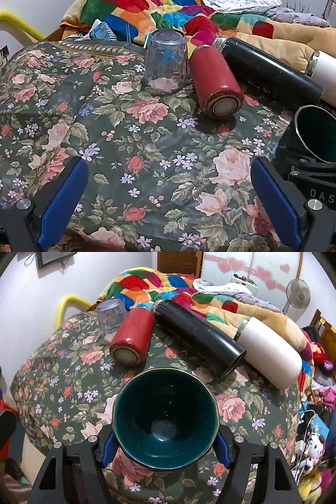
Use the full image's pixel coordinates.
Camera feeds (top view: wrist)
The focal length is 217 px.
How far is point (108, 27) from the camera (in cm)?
60.3
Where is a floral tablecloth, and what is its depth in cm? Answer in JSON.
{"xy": [113, 141], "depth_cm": 25.8}
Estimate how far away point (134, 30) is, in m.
0.613
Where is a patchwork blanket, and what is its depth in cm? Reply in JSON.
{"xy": [155, 7], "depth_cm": 77.6}
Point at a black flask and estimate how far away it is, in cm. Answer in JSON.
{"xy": [269, 77], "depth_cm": 30.5}
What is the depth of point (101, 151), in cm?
24.6
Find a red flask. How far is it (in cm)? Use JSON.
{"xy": [215, 84], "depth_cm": 26.4}
